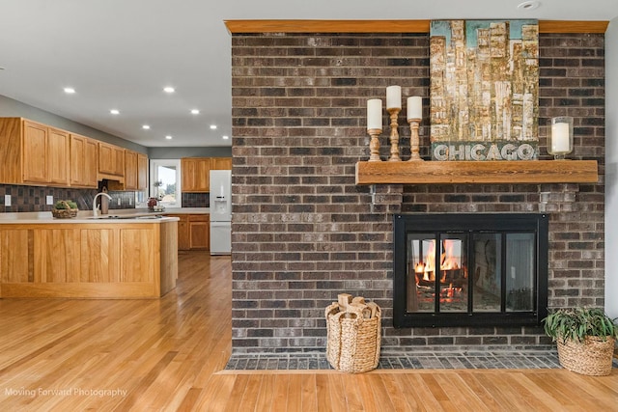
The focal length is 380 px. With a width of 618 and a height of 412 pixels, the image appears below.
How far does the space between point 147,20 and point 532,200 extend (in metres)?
2.98

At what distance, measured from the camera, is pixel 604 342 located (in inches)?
89.6

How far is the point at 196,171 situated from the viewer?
320 inches

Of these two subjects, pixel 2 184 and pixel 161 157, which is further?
pixel 161 157

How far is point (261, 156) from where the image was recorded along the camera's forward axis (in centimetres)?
264

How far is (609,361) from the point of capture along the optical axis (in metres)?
2.29

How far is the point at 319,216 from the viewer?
2.65 meters

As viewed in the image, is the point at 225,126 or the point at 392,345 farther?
the point at 225,126

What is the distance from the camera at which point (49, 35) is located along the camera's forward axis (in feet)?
9.39

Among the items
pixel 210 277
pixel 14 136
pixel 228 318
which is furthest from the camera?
pixel 210 277

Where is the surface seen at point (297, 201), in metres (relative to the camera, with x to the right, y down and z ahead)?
(-0.08, -0.03, 2.64)

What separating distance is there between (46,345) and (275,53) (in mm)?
2709

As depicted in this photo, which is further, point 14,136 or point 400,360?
point 14,136

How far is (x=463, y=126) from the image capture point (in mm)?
2592

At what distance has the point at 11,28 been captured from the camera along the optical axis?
9.07 ft

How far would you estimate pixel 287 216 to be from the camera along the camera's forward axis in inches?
104

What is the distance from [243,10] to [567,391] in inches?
118

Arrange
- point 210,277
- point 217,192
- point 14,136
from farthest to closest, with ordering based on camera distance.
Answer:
point 217,192 → point 210,277 → point 14,136

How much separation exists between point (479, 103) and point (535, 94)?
1.30 ft

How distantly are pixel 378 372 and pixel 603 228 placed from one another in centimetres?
190

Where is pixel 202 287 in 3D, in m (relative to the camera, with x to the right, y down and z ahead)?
(-1.35, 1.03, 4.75)

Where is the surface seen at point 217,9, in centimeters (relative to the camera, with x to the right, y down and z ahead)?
(-59, -128, 244)

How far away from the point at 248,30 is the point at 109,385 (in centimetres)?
242
